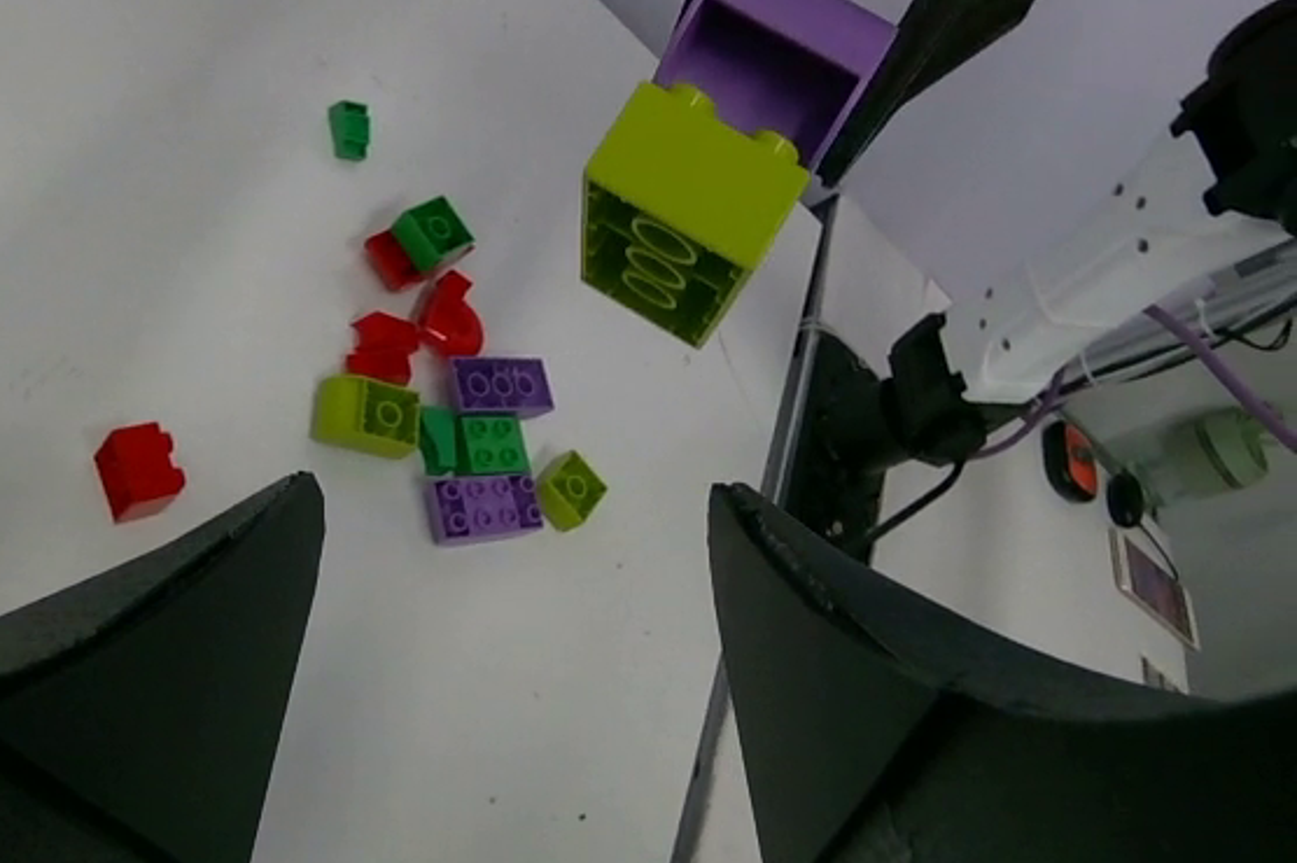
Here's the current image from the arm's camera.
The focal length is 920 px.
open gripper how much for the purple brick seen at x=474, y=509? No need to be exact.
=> About 0.03 metres
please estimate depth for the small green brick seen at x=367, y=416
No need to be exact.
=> About 0.45 metres
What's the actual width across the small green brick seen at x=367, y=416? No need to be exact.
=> About 0.05 metres
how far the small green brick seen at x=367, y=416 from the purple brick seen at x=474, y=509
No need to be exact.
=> About 0.07 metres
